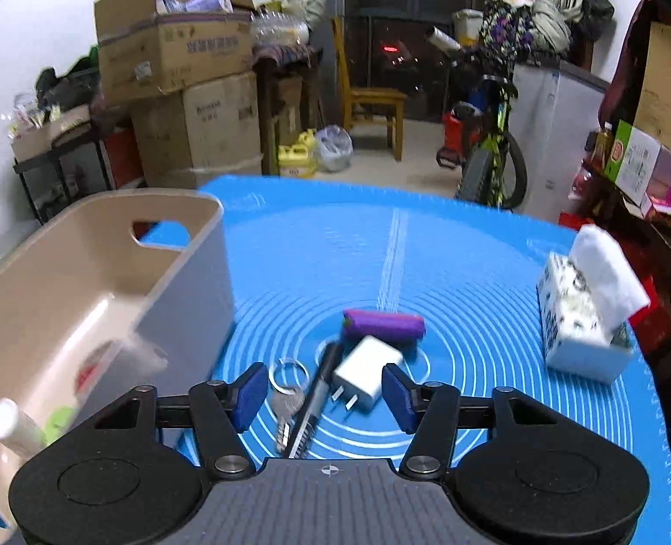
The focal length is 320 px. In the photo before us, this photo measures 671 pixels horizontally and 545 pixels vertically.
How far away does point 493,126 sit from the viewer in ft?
2.765

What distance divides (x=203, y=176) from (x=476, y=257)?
0.836m

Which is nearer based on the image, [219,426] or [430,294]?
[219,426]

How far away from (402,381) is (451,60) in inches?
50.68

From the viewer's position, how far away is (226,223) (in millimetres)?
443

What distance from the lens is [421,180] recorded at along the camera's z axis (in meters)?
1.705

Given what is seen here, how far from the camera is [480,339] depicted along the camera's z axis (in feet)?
0.932

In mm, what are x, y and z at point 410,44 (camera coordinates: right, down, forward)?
(689, -2104, 2377)

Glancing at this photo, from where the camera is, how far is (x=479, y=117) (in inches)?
49.65

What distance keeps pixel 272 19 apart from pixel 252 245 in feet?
3.601

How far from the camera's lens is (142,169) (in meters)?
0.949

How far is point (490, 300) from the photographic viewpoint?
32.7 cm

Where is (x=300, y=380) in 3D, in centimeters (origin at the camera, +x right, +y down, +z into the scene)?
(-2.8, 8.7, 25.1)

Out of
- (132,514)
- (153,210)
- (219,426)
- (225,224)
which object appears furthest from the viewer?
(225,224)

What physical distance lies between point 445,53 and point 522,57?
0.370 metres

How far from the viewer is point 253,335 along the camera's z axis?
0.287 m

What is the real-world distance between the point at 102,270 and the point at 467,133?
1.634m

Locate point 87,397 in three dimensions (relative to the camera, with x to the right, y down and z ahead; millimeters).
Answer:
(-109, 53, 104)

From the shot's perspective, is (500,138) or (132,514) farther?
(500,138)

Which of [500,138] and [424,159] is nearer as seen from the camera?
[500,138]

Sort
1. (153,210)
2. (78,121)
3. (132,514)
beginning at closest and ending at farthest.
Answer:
(132,514), (153,210), (78,121)

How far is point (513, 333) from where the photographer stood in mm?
290

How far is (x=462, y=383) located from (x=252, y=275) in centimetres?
24.3
